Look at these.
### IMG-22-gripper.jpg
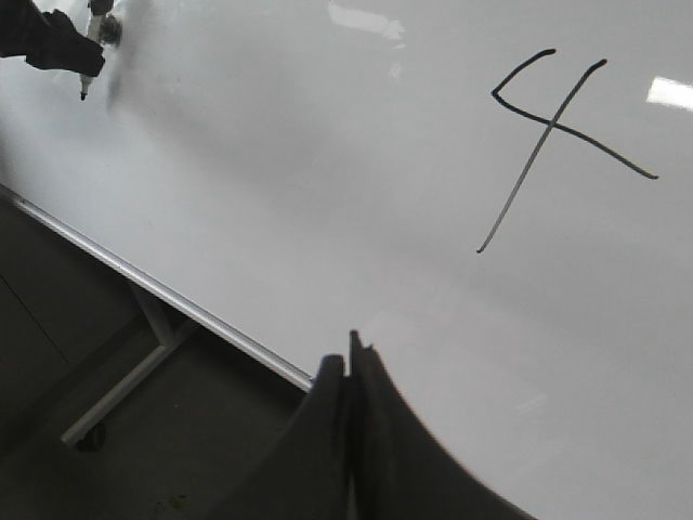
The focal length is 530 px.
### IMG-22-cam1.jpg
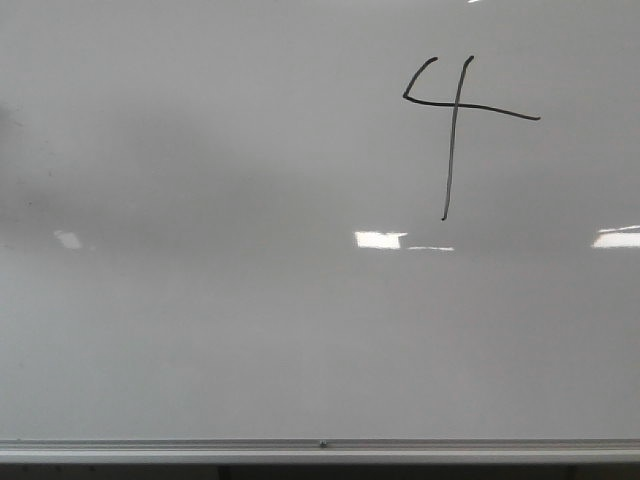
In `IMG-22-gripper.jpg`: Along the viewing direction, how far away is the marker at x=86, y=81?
58.4cm
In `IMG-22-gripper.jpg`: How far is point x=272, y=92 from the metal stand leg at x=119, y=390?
102.7cm
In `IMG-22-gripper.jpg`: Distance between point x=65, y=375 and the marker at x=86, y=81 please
90.4cm
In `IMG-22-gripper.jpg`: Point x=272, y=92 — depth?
47.9cm
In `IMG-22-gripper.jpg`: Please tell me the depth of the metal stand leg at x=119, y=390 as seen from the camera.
126.4cm
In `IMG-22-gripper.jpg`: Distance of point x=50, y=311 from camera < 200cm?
yes
